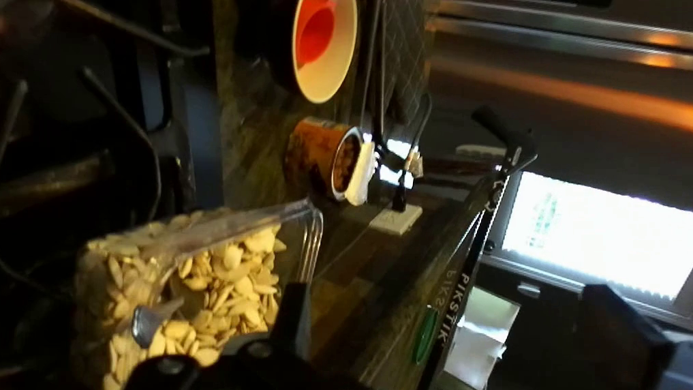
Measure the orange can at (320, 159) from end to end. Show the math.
Real size ≈ 6.8 cm
Opposite edges: (314, 181), (331, 121)
Size in the image = √((331 - 314)² + (181 - 121)²) = 62 px
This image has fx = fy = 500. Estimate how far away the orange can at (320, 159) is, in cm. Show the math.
Depth = focal length · real size / size in the image = 500 · 6.8 / 62 = 54.8 cm
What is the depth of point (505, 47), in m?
1.81
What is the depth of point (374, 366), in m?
0.54
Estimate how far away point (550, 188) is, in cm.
272.5
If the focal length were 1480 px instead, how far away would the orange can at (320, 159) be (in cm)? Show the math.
Depth = focal length · real size / size in the image = 1480 · 6.8 / 62 = 162.3 cm
